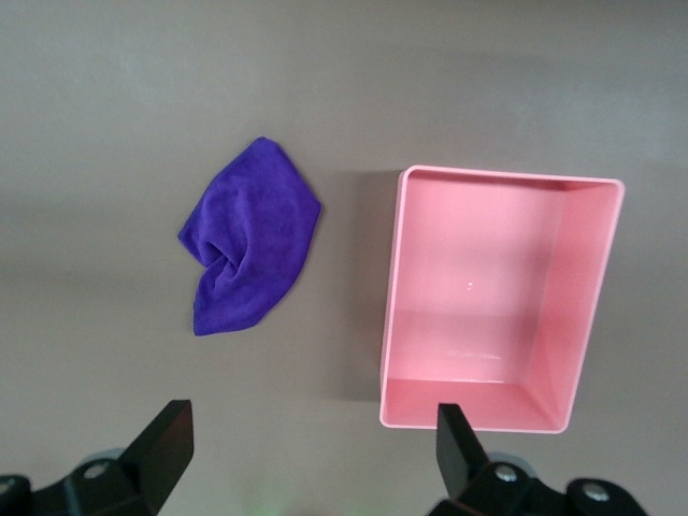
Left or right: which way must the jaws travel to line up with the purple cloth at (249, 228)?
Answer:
Left
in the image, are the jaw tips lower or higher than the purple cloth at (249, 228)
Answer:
Lower
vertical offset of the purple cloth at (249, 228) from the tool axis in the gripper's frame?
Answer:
Up by 6 cm
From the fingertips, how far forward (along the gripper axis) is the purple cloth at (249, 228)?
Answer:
37 cm
